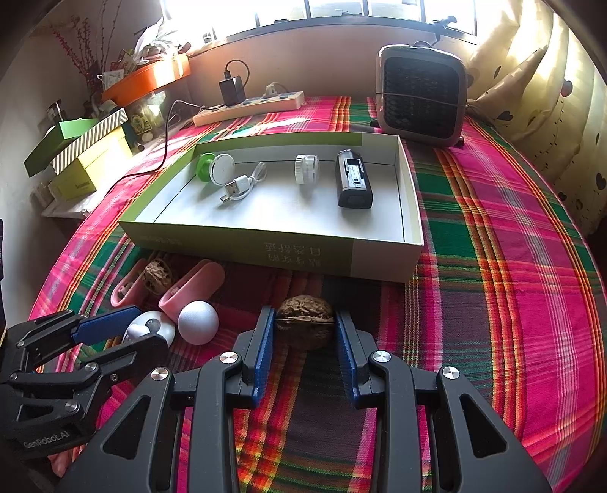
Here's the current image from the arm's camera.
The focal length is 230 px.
Checking: how far is the walnut located at (305,322) from my camera right now? Answer in mm.
Looks like 108 mm.
ok so the power strip located at (250,108) and the small fan heater located at (421,95), which one is further away from the camera in this shot
The power strip is further away.
Depth check: is point (414,97) in front of the black charger located at (231,89) from the camera's point of view?
yes
Say the depth of point (274,270). Answer in mm.
Roughly 155 mm.
How far is point (206,291) from where the picture was taken? Answer in mm.
Its depth is about 135 mm.
Distance of point (272,366) from the lens? Answer in mm.
115 mm or so.
What's the camera depth reading for point (388,63)? Answer in mm.
It's 193 mm away.
I want to know how far point (118,277) is from the camera. Answer in mm.
I'd estimate 175 mm.
